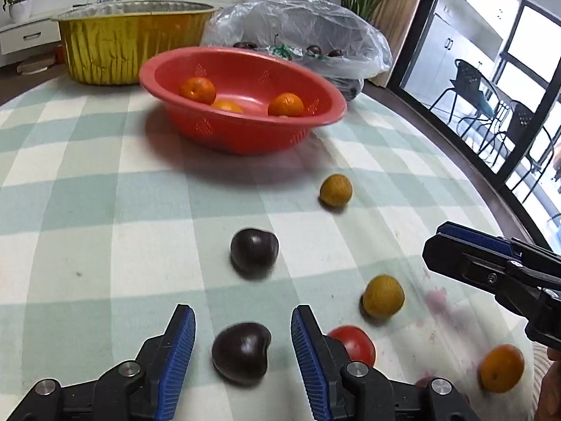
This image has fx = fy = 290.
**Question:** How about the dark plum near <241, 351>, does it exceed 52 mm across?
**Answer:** No.

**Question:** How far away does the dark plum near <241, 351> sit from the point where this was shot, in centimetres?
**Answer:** Approx. 12.1 cm.

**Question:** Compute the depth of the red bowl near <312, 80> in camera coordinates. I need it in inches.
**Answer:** Approx. 11.0 in.

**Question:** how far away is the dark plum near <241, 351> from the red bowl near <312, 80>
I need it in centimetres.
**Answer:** Approx. 28.8 cm.

